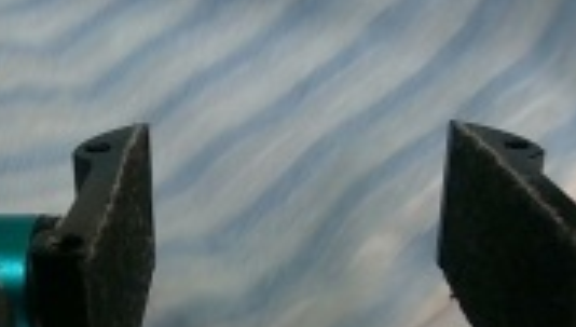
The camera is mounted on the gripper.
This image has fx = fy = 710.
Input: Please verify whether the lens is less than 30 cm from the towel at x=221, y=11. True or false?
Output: true
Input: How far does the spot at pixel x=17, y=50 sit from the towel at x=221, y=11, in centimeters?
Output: around 5.7 cm
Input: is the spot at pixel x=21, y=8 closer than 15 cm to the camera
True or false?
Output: false
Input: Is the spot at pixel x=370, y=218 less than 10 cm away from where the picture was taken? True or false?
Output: false
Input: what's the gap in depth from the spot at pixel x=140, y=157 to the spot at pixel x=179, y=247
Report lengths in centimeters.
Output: around 5.1 cm
